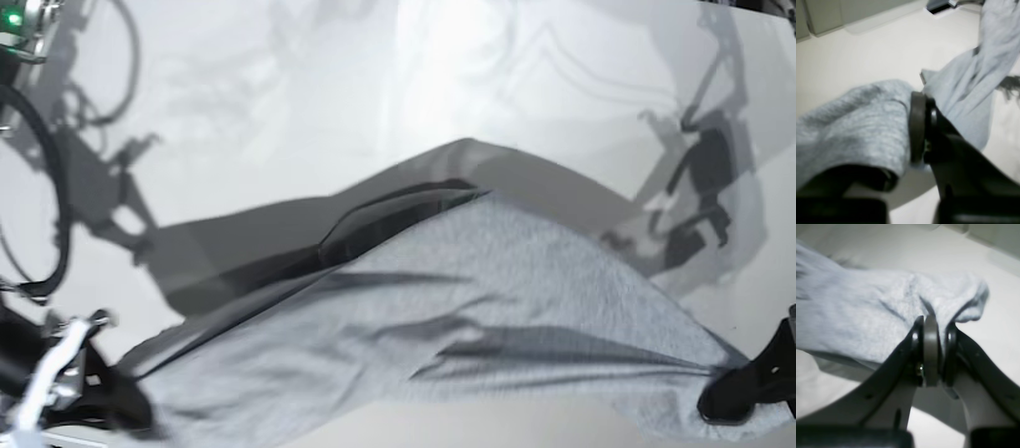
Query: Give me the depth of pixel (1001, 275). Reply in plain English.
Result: Roughly 17.7 in.
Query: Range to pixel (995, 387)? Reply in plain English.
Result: Roughly 2.2 in from the viewpoint.
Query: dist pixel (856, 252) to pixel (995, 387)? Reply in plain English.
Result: About 23.8 in.
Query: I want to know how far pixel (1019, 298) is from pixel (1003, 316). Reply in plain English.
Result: 2.9 in or so.
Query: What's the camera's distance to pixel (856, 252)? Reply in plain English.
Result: About 22.0 in from the camera.
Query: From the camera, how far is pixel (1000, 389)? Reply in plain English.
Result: Estimated at 2.2 in.
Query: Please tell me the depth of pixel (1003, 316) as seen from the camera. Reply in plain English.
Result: I'd estimate 15.7 in.
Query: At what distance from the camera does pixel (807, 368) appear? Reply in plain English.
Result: That's 17.3 in.
